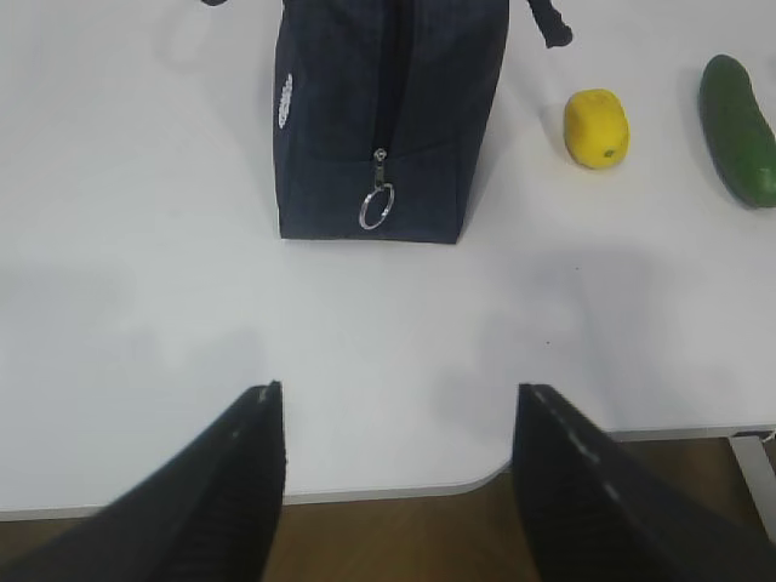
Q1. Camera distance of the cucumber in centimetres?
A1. 48.4 cm

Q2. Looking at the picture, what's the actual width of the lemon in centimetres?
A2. 4.9 cm

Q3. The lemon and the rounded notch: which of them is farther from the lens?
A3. the lemon

